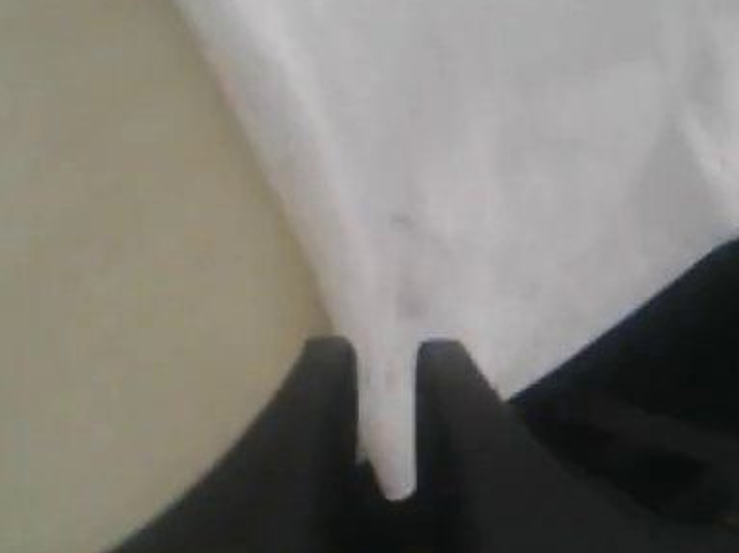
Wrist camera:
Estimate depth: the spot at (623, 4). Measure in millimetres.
198 mm
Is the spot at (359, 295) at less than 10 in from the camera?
Yes
